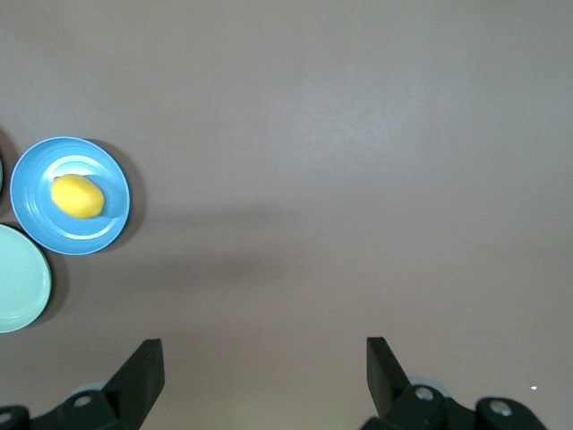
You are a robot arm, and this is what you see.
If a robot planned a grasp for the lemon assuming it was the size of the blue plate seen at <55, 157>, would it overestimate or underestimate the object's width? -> overestimate
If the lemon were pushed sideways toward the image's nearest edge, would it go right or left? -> left
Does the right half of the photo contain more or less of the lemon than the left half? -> less
